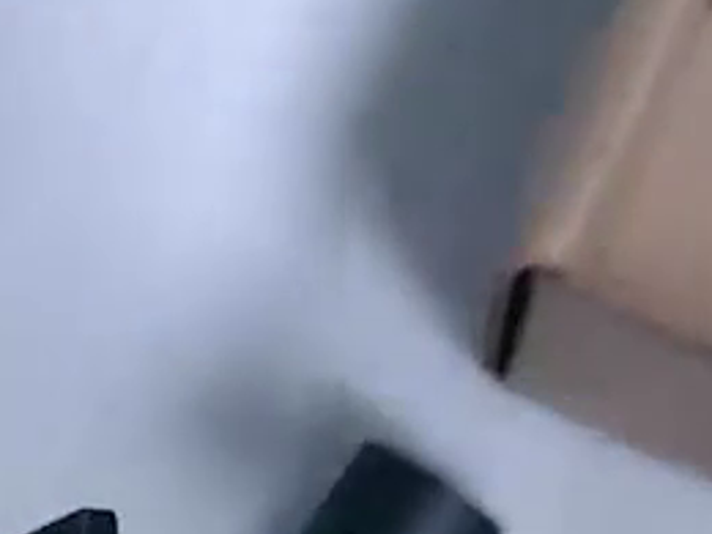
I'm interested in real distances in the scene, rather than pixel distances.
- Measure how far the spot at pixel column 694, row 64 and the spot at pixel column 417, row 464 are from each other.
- 0.062 meters.
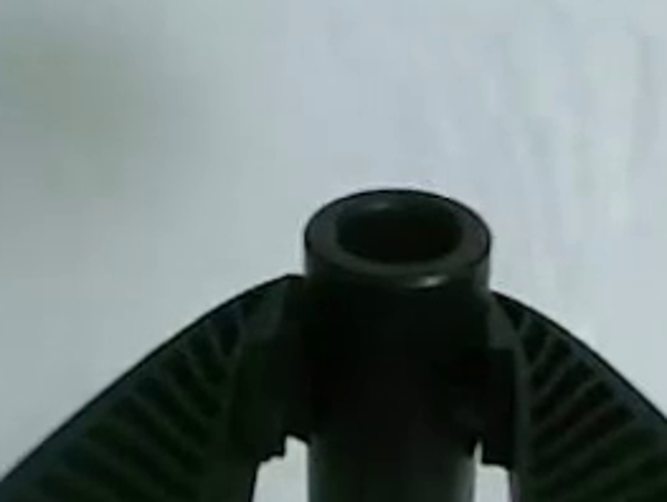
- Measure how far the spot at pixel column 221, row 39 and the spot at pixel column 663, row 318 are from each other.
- 0.092 meters.
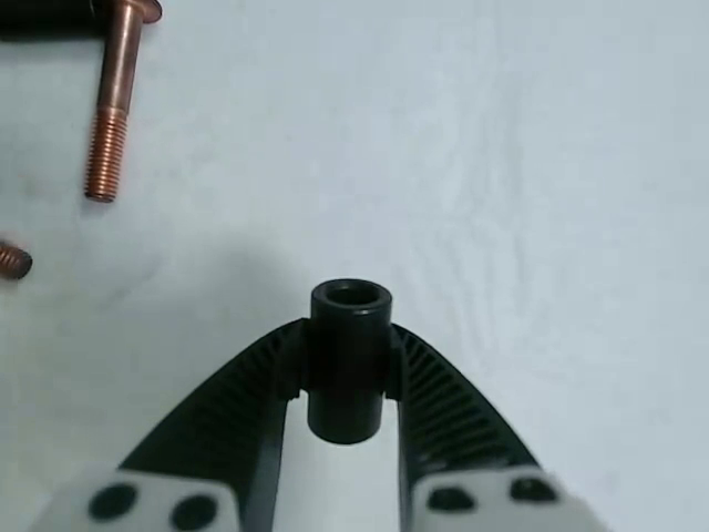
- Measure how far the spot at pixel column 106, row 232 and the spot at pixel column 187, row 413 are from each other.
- 0.092 meters.
